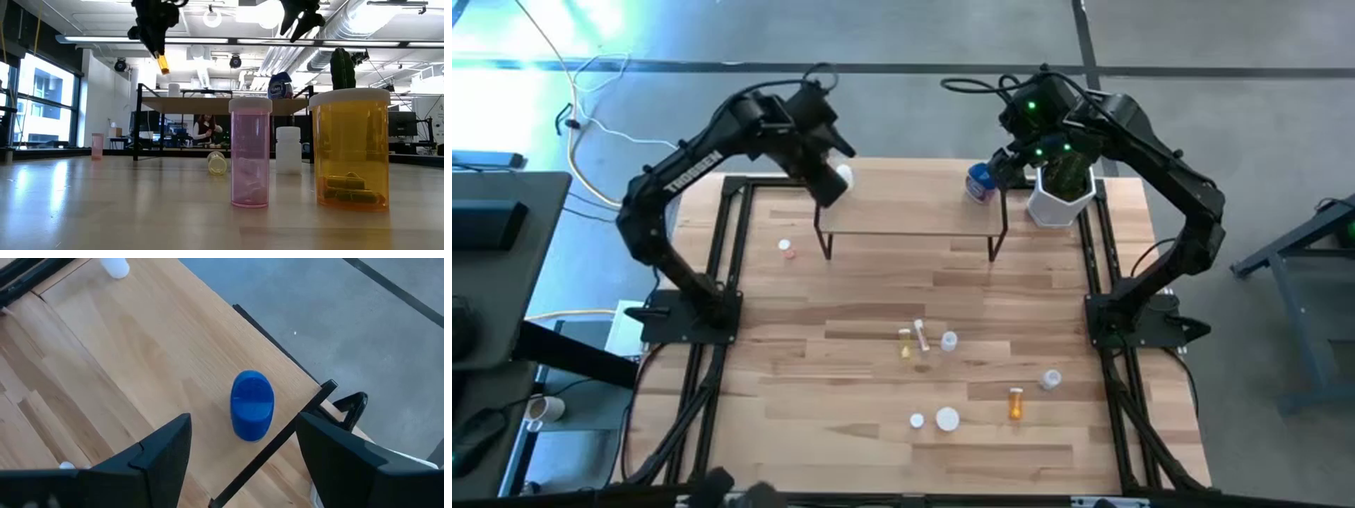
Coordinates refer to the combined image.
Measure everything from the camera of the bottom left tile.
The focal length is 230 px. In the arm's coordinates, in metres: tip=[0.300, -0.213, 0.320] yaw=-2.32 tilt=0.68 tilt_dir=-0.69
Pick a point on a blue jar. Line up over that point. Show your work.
Blue jar: pixel (251, 405)
Where the gripper would land: (243, 438)
Offset right in the image ≈ 0.007 m
Offset up in the image ≈ 0.027 m
Image right, in the arm's axes = (cos(yaw), sin(yaw)) = (cos(-2.32), sin(-2.32)) = (-0.681, -0.732)
Image up, in the arm's axes = (-sin(yaw), cos(yaw)) = (0.732, -0.681)
Move = offset right · image right + offset up · image up = 0.007 · (-0.681, -0.732) + 0.027 · (0.732, -0.681) = (0.015, -0.024) m
Goal = tip + move = (0.300, -0.213) + (0.015, -0.024) = (0.315, -0.237) m
Distance to move = √(0.015² + (-0.024)²) = 0.028 m
Lined up before moving (within 0.02 m)? 0.028 ≥ 0.02, so no
